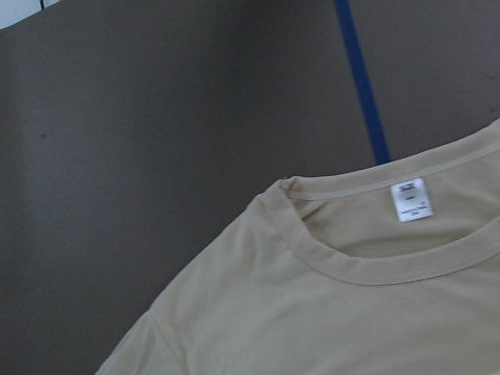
The true width of the neck label is 2 cm.
From where the picture was taken, the neck label is about 31 cm away.
